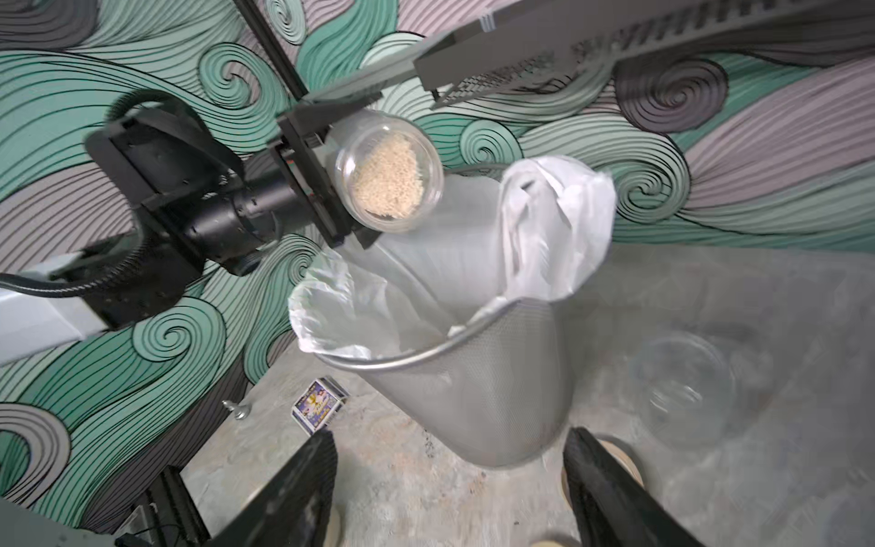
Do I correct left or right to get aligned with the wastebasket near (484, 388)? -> right
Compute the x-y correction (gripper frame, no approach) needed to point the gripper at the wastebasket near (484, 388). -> right 3.2 cm, then down 11.2 cm
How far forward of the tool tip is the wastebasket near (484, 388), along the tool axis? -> roughly 13.0 cm
